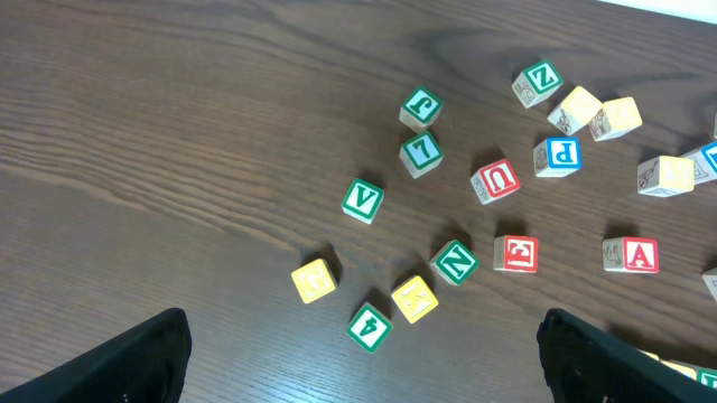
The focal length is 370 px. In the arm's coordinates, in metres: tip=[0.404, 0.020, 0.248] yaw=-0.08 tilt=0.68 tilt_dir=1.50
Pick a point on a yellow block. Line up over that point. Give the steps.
Yellow block: at (312, 278)
Going straight down, the gripper lands at: (360, 296)
Gap right in the image ≈ -0.043 m
Gap up in the image ≈ 0.017 m
Image right, in the arm's axes = (cos(yaw), sin(yaw)) = (cos(-0.08), sin(-0.08)) = (0.997, -0.080)
Image up, in the arm's axes = (-sin(yaw), cos(yaw)) = (0.080, 0.997)
Move = gap right × image right + gap up × image up = -0.043 × (0.997, -0.080) + 0.017 × (0.080, 0.997) = (-0.042, 0.020) m
Goal = tip + move = (0.404, 0.020) + (-0.042, 0.020) = (0.362, 0.040) m
Distance to move = √((-0.042)² + 0.020²) = 0.047 m
Already lined up (within 0.02 m)? 0.047 ≥ 0.02, so no
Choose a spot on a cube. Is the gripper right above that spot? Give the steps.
Cube: at (421, 155)
Going straight down, the gripper lands at: (360, 296)
Gap right in the image ≈ 0.055 m
Gap up in the image ≈ 0.130 m
Image right, in the arm's axes = (cos(yaw), sin(yaw)) = (cos(-0.08), sin(-0.08)) = (0.997, -0.080)
Image up, in the arm's axes = (-sin(yaw), cos(yaw)) = (0.080, 0.997)
Move = gap right × image right + gap up × image up = 0.055 × (0.997, -0.080) + 0.130 × (0.080, 0.997) = (0.065, 0.125) m
Goal = tip + move = (0.404, 0.020) + (0.065, 0.125) = (0.469, 0.145) m
Distance to move = √(0.065² + 0.125²) = 0.141 m
Lined up (within 0.02 m)? 0.141 ≥ 0.02, so no
